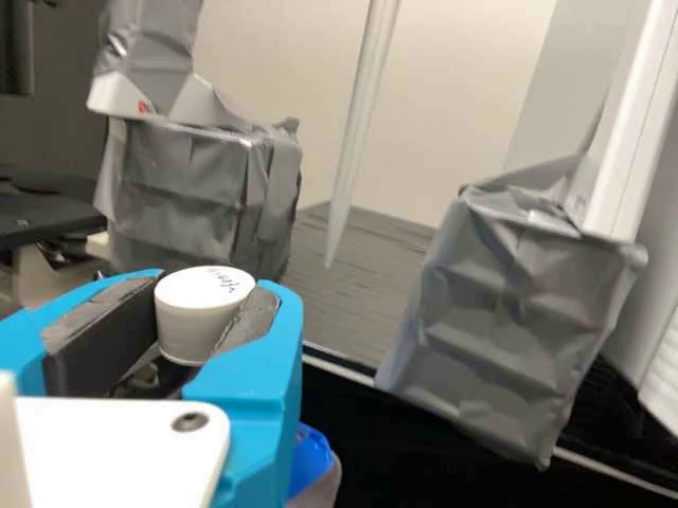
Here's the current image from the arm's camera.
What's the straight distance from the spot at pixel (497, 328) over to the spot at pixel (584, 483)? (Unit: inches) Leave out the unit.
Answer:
4.3
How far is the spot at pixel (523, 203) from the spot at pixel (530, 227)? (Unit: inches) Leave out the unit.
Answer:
0.9
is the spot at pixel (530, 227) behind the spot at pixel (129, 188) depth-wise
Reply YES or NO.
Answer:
NO.
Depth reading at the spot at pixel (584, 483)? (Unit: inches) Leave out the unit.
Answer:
10.0
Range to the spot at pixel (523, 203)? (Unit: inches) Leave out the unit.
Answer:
8.9
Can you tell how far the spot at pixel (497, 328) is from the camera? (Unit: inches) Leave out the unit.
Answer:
8.8
